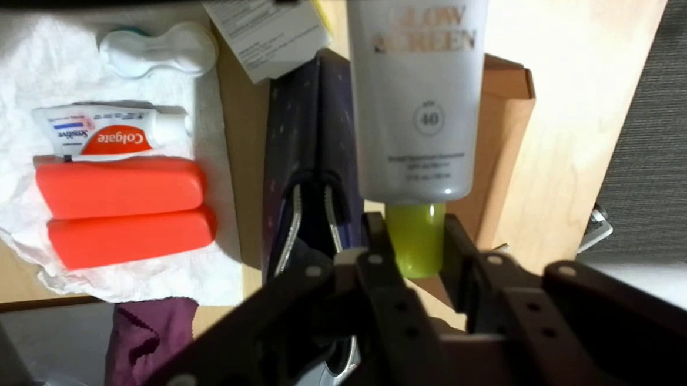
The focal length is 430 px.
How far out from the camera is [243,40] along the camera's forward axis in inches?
9.05

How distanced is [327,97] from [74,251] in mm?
231

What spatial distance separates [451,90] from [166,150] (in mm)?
211

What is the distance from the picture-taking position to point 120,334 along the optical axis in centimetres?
35.8

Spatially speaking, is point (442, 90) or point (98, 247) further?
point (98, 247)

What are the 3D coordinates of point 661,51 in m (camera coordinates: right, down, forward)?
(0.791, -0.351, 1.097)

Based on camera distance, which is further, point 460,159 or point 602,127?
point 602,127

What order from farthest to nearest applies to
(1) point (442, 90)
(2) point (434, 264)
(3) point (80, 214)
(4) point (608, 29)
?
(3) point (80, 214) > (4) point (608, 29) > (2) point (434, 264) > (1) point (442, 90)

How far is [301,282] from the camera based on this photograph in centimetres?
11.3

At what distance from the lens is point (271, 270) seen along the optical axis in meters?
0.188

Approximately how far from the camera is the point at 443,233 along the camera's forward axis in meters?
0.161

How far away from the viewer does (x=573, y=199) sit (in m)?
0.341

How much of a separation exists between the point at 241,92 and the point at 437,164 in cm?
17.3

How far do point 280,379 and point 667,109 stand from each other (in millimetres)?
1422

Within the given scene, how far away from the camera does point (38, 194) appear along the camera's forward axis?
0.966 feet

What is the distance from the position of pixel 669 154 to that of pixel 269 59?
140.6 centimetres

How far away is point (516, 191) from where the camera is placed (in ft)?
1.093

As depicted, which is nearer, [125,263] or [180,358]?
[180,358]

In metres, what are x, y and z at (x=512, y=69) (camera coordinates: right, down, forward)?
(0.108, -0.079, 0.279)

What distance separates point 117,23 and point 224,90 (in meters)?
0.069

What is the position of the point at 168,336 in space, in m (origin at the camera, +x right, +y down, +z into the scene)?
(-0.152, 0.125, 0.369)

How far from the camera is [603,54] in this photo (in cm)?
28.1

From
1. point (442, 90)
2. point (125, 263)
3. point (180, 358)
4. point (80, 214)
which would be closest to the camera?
point (180, 358)
